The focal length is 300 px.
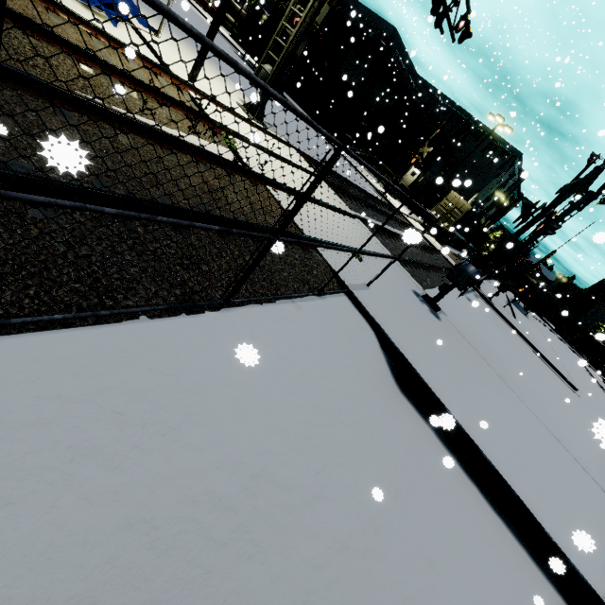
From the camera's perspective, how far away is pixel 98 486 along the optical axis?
1837mm

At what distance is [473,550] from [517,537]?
1.55m

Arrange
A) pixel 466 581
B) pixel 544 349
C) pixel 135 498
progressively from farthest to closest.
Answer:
pixel 544 349 > pixel 466 581 > pixel 135 498

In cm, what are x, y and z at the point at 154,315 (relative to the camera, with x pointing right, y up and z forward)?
(-138, -12, 282)

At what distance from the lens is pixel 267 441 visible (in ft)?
9.06

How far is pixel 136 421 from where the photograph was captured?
84.0 inches

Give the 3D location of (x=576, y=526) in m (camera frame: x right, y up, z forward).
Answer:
(4.77, -3.90, 5.27)

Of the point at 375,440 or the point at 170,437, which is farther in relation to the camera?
the point at 375,440

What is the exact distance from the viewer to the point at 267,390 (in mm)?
3105

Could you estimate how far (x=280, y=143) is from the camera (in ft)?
39.3

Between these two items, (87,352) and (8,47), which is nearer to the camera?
(87,352)

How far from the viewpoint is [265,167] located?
8164mm

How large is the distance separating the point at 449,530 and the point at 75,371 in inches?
181

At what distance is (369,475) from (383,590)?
960 millimetres

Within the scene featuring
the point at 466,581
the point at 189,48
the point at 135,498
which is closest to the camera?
the point at 135,498

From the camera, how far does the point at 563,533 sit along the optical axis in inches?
188

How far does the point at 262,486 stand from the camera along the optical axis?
2.53 metres

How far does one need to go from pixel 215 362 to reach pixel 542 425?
9.59 m

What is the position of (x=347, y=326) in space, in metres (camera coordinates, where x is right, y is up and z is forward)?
(0.77, -0.42, 5.21)

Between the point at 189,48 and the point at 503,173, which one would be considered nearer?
the point at 189,48

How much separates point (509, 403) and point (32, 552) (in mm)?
9311

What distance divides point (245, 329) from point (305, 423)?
48.3 inches

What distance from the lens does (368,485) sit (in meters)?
3.41
